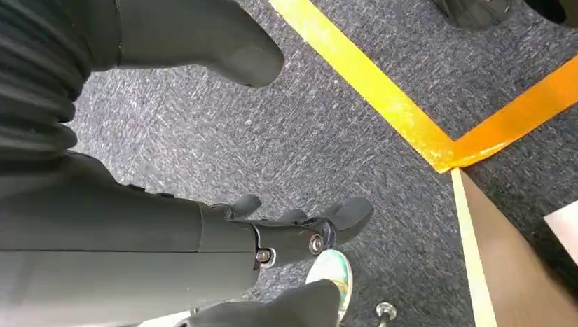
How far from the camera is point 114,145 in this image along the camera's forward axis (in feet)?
3.77

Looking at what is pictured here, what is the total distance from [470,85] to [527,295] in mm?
406

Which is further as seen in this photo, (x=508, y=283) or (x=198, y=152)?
(x=198, y=152)

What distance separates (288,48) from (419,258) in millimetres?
620

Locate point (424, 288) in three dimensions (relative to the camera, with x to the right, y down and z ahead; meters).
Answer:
(0.356, 0.329, 0.783)

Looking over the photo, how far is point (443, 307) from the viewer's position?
30.53 inches

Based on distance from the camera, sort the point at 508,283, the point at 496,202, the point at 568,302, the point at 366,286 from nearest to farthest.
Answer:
the point at 508,283 < the point at 568,302 < the point at 496,202 < the point at 366,286

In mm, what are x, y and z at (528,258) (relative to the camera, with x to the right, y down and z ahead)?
(421, 168, 523)

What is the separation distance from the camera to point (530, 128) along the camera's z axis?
0.58m

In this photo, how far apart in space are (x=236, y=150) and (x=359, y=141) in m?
0.37

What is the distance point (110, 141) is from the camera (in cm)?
115.2

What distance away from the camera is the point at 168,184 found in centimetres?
109.2

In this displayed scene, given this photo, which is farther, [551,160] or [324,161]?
[324,161]

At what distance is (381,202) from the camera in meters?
0.76

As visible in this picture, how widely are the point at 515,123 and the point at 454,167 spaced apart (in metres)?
0.14

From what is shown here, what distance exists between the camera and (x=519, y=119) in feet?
1.93

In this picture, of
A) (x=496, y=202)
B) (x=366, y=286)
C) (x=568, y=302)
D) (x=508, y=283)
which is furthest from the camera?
(x=366, y=286)

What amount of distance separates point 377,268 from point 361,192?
224 millimetres

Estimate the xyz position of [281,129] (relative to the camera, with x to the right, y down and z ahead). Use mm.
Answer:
(-21, -93, 823)

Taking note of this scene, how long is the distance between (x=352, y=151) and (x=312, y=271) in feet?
1.22

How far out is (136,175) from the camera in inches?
45.48

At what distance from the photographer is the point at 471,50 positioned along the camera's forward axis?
0.58 meters

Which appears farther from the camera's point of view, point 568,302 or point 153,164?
point 153,164
